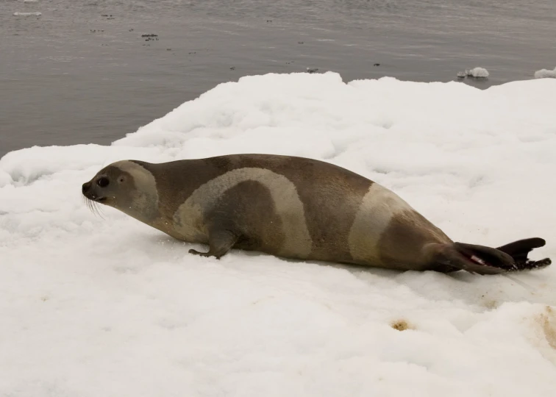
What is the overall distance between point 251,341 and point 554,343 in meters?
1.31

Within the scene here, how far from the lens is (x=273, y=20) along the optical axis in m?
18.2

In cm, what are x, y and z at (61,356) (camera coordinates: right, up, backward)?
(-92, -67, -252)

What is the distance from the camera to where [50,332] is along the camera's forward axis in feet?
9.00

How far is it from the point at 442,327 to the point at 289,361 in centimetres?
77

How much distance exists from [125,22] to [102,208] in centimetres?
1399

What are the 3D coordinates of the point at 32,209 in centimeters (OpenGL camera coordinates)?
(-188, -8, -456)

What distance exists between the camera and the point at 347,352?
248cm

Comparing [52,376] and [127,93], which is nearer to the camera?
[52,376]

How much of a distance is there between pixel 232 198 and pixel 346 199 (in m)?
0.77

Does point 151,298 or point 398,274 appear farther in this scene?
point 398,274

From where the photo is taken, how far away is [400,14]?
19.4 m

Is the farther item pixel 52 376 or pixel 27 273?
pixel 27 273

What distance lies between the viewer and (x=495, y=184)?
194 inches

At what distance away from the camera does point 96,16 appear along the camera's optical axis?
1795 cm

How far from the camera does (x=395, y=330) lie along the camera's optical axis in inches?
105

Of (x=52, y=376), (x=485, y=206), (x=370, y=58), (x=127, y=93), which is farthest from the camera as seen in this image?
(x=370, y=58)

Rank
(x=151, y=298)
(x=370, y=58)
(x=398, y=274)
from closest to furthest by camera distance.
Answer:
(x=151, y=298), (x=398, y=274), (x=370, y=58)

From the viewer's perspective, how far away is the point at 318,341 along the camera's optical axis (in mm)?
2562

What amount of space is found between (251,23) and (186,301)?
15942 mm

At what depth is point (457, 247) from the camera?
3.52 m

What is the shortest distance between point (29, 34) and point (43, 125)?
773 cm

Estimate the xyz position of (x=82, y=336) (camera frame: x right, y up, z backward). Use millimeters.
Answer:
(-884, -625, -2697)
